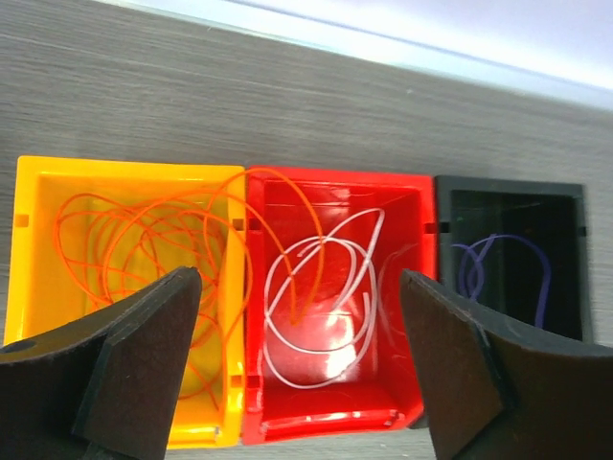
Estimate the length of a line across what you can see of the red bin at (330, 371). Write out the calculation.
Physical size ≈ 17.4 cm
Edge pixels: (337, 433), (342, 171)
Size in pixels = √((342 - 337)² + (433 - 171)²) = 262 px
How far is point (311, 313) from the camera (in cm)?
29.6
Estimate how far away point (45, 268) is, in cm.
20.3
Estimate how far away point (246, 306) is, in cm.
21.4
